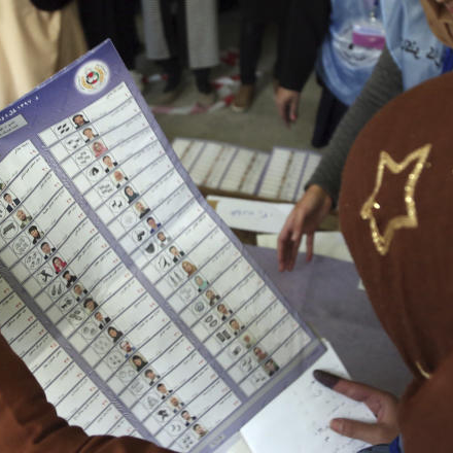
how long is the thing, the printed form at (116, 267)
~53.3 centimeters

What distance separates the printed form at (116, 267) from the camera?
~96.3 centimeters

